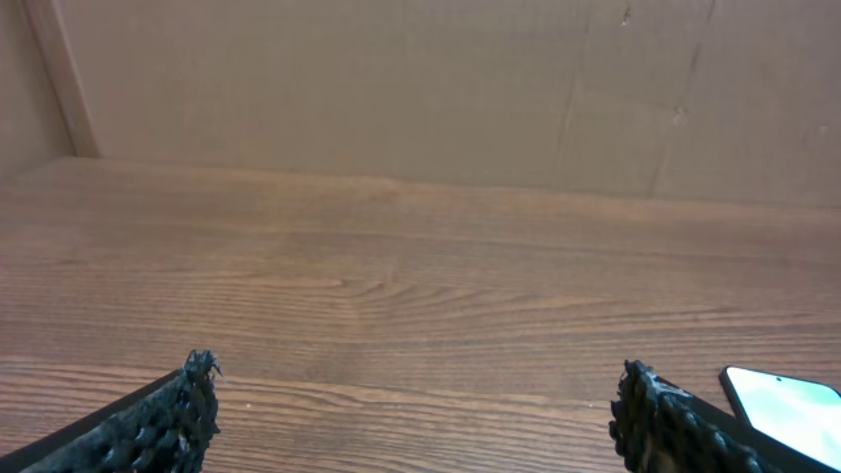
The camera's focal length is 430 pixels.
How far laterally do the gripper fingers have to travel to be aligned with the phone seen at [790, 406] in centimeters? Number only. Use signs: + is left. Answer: -25.6
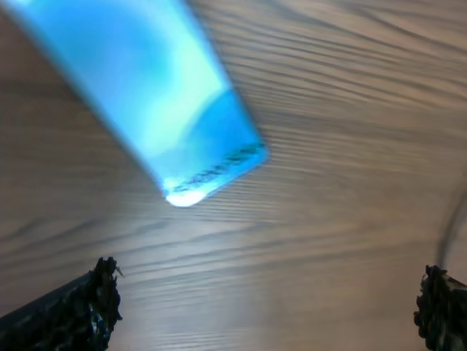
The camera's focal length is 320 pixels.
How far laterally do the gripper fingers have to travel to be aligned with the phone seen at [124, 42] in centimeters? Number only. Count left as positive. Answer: 8.0
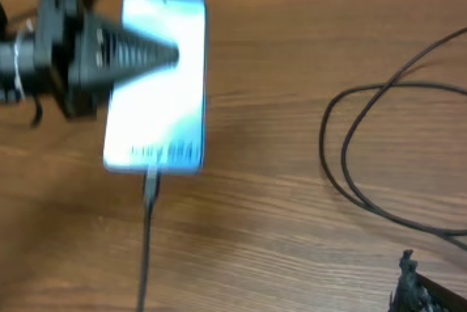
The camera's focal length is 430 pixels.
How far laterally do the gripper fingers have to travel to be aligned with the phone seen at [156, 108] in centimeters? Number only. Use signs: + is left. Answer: 2.6
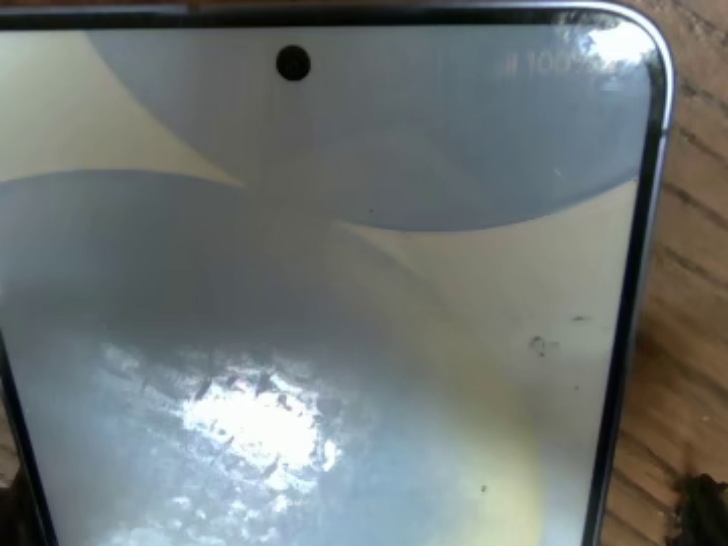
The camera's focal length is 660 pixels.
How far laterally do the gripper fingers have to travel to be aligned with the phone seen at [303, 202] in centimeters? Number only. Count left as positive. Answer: 0.7
